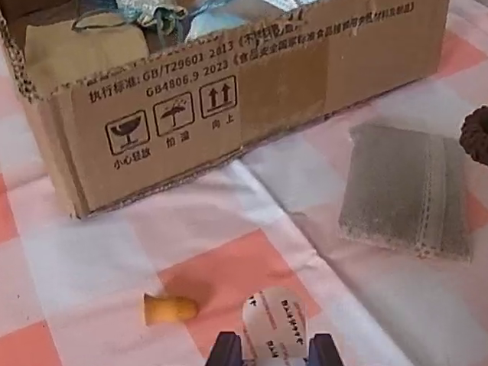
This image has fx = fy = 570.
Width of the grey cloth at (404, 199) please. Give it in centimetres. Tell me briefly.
6.3 centimetres
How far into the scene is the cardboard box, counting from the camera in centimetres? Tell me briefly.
Somewhere near 26.1 centimetres.
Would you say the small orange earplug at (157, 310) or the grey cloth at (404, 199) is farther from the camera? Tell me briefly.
Farther: the grey cloth
